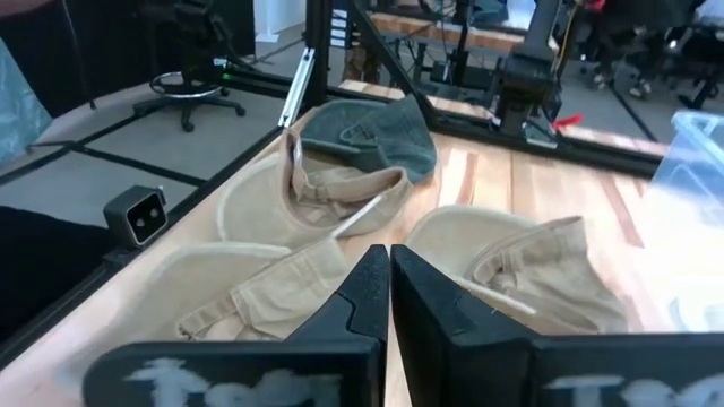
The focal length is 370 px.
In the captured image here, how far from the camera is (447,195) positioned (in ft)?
1.68

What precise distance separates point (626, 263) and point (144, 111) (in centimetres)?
283.5

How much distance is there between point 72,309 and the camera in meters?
0.31

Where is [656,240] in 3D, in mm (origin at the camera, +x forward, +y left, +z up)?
(467, -380, -49)

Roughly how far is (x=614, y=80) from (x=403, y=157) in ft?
15.18

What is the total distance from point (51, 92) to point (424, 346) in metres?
2.84

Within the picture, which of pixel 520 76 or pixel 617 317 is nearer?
pixel 617 317

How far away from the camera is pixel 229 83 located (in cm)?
76.0

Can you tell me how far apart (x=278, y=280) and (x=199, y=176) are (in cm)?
177.2

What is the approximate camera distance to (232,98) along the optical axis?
278.8cm

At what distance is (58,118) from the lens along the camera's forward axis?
2285 mm

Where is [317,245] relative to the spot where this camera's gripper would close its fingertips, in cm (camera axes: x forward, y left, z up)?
(26.3, 5.3, -2.6)

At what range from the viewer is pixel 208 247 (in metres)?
0.38

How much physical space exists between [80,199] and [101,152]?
18.43 inches

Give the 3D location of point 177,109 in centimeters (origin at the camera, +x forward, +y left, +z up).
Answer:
(259.4, 129.3, 65.8)

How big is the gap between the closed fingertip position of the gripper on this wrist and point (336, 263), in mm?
266

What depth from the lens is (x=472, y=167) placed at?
0.58m

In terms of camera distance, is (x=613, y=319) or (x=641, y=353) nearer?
(x=641, y=353)

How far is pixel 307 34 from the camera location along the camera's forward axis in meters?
0.65

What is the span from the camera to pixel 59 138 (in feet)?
6.91

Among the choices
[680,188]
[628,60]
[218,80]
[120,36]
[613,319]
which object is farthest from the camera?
[628,60]

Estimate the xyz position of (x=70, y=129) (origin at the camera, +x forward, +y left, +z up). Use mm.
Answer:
(2202, 1745, 438)

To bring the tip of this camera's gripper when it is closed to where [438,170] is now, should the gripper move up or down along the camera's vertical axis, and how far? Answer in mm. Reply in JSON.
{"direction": "up", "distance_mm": 68}

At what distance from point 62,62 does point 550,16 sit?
8.695ft

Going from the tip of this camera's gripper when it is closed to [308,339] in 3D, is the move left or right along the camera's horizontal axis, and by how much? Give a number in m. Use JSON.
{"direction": "left", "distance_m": 0.018}

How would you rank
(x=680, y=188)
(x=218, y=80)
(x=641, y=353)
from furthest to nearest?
1. (x=218, y=80)
2. (x=680, y=188)
3. (x=641, y=353)

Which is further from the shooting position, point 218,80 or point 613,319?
point 218,80
